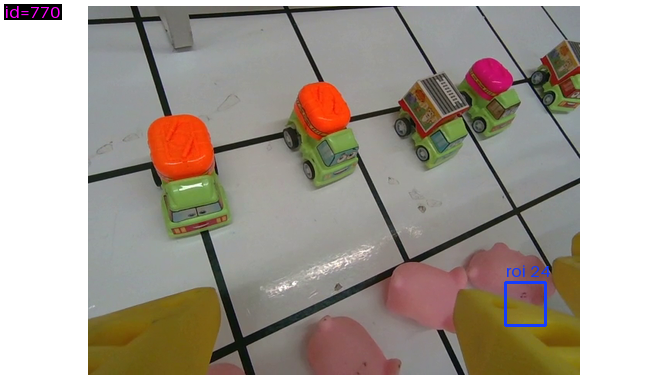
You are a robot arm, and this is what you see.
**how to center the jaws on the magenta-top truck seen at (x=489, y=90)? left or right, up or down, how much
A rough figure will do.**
4 inches right, 2 inches up

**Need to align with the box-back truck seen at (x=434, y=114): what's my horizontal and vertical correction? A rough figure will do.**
2 inches right, 1 inch up

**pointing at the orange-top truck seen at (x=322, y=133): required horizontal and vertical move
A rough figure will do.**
0 inches left, 1 inch up

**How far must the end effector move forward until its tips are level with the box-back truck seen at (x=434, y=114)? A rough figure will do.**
About 5 inches

